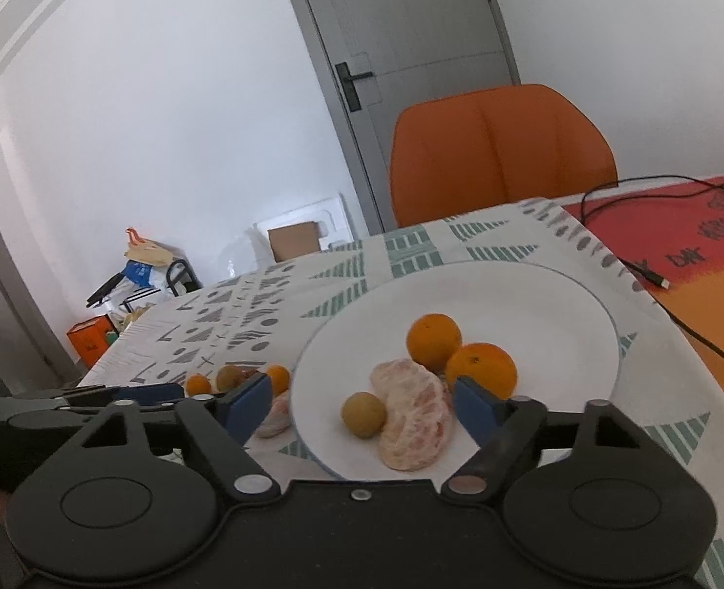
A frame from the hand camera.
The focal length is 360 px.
the surface at (438,164) depth (from camera):
65.3 centimetres
range to the surface at (666,262):
25.9 centimetres
front-most of the surface at (436,126), the surface at (401,80):
The surface at (436,126)
